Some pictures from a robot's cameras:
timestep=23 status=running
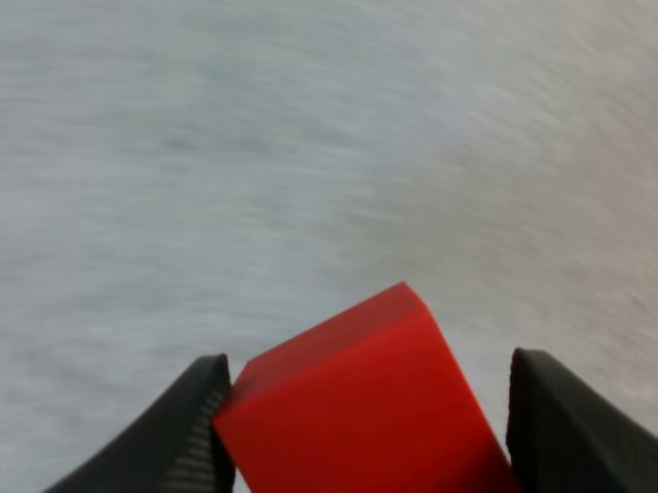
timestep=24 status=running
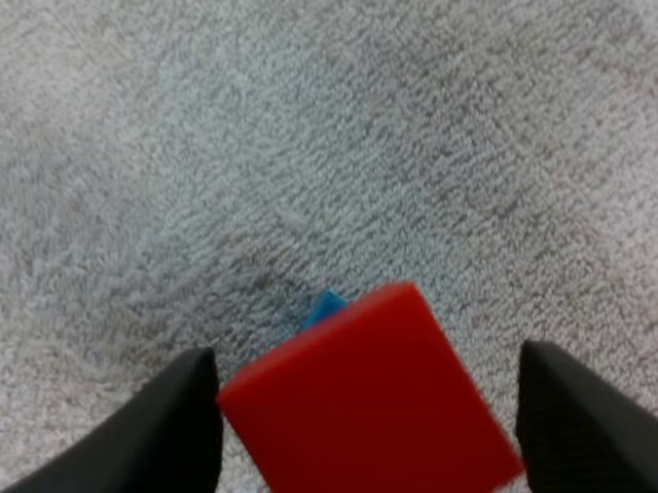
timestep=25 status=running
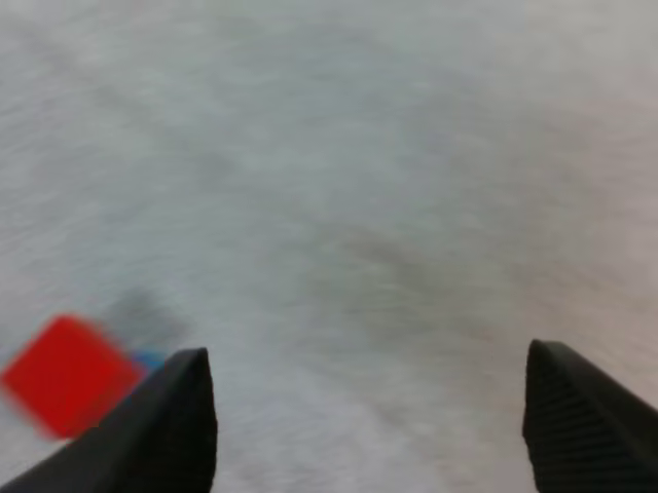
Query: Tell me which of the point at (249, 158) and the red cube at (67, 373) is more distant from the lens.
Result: the point at (249, 158)
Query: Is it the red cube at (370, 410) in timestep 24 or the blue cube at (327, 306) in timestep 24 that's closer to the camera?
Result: the red cube
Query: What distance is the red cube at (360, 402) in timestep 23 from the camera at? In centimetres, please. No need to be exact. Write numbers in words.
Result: ten centimetres
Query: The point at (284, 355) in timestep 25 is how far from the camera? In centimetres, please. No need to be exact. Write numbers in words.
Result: thirty-five centimetres
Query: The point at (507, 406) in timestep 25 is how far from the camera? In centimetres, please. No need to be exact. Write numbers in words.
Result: thirty-four centimetres
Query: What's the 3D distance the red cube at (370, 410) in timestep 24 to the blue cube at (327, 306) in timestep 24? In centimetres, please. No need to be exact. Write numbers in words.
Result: five centimetres
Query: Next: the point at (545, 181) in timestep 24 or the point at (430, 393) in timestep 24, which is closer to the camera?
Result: the point at (430, 393) in timestep 24
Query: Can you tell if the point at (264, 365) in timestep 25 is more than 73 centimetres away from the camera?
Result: no
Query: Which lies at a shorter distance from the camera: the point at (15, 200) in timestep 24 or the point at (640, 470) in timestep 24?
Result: the point at (640, 470) in timestep 24
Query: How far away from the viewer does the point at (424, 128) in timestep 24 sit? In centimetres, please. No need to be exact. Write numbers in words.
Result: nineteen centimetres
